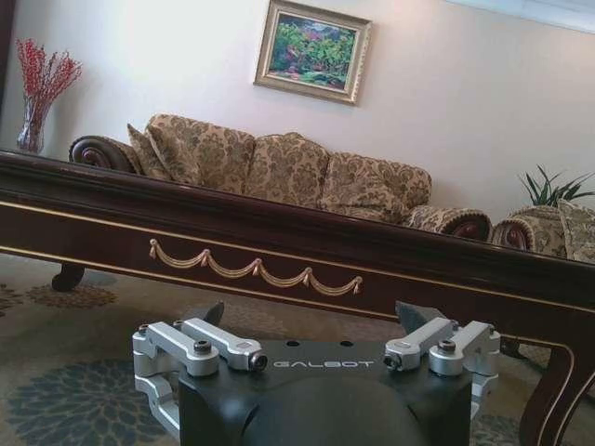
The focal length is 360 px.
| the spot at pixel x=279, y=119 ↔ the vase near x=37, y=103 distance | 5.6 feet |
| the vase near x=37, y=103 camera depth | 8.2 feet |
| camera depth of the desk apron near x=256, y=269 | 2.5 feet |
